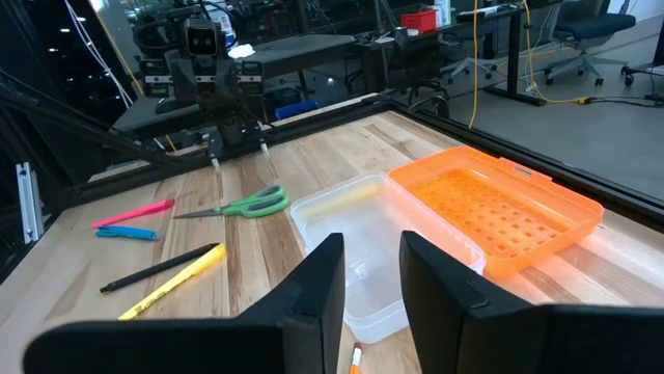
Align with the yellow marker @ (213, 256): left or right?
left
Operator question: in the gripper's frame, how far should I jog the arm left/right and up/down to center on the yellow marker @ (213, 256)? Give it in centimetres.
left 16.5 centimetres, then down 17.1 centimetres
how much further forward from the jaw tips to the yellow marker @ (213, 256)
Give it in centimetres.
26.3 centimetres
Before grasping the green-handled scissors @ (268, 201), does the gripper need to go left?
yep
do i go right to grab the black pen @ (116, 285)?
nope
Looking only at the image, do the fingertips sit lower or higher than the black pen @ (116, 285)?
higher
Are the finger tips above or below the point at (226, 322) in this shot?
above
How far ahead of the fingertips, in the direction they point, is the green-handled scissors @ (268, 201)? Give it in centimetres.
36.9 centimetres
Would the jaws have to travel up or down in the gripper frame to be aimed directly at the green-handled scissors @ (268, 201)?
down
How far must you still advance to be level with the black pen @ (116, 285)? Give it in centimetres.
24.0 centimetres
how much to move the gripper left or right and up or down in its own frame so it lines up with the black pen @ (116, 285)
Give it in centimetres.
left 27.9 centimetres, then down 19.9 centimetres
